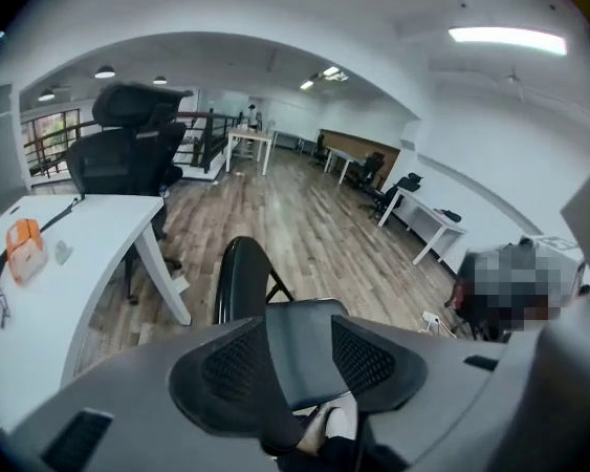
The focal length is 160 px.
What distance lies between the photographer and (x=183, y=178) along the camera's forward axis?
205.7 centimetres

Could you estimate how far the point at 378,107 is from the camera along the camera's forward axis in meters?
3.278

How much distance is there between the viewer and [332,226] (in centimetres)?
210.0

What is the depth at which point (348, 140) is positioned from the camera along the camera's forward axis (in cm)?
453.4

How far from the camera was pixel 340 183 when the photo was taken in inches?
160.88

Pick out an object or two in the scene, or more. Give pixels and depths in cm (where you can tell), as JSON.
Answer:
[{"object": "seat", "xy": [299, 361], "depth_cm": 45.8}, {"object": "curved backrest", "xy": [241, 283]}]

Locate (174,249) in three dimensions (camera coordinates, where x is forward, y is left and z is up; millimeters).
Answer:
(1110, 975, -97)

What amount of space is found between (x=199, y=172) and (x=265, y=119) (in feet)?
16.233

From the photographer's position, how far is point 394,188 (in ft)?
8.737

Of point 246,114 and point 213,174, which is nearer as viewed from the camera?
point 213,174

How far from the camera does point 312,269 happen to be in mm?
1365

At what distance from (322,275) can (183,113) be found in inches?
104.52

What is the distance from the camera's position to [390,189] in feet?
9.001

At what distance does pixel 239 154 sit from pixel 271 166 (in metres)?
0.943

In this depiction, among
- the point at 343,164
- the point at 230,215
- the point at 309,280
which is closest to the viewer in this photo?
the point at 309,280

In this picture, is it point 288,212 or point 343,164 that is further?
point 343,164

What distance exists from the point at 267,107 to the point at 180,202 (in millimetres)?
5931

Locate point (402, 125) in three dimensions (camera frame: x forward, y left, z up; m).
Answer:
(2.757, -2.396, 2.524)
